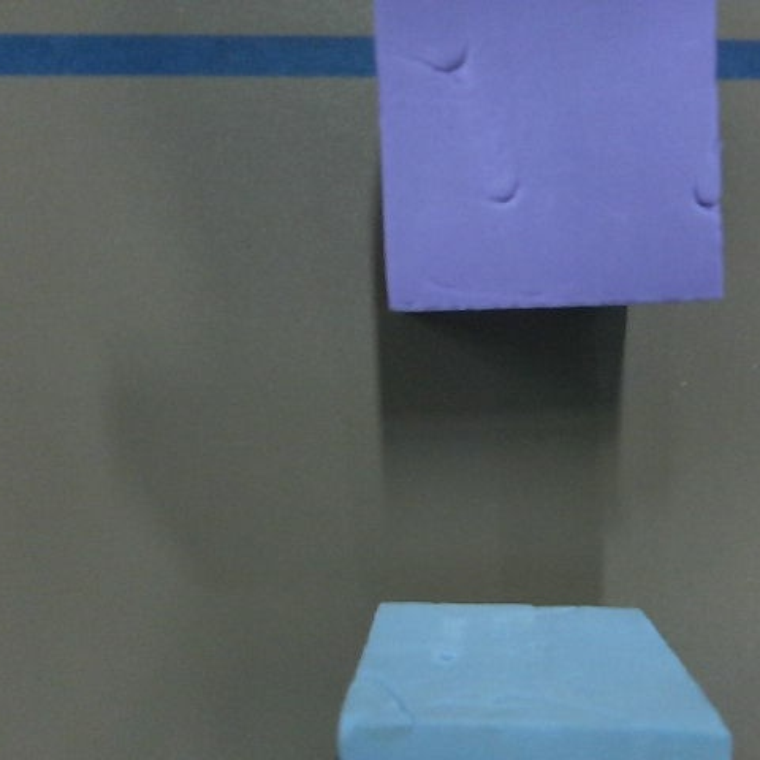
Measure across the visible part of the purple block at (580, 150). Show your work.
Physical size: about 6.0 cm
Opposite edges: (381, 156), (718, 146)
Size in pixels = sqrt((718 - 381)^2 + (156 - 146)^2) = 337 px
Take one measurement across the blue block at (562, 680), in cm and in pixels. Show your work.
Physical size: about 5.7 cm
Opposite edges: (352, 680), (694, 680)
Size in pixels = 694 - 352 = 342 px
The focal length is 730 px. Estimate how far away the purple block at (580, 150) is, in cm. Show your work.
Depth = focal length * physical size / size in pixels = 730 * 6.0 / 337 = 13.0 cm
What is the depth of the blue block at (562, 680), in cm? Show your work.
Depth = focal length * physical size / size in pixels = 730 * 5.7 / 342 = 12.2 cm
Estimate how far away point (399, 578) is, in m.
0.194
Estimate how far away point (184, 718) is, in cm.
19.4
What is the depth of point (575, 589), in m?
0.198
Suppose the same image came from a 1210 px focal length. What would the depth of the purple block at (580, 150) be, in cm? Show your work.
Depth = focal length * physical size / size in pixels = 1210 * 6.0 / 337 = 21.5 cm
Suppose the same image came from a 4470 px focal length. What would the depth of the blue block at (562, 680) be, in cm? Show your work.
Depth = focal length * physical size / size in pixels = 4470 * 5.7 / 342 = 74.5 cm
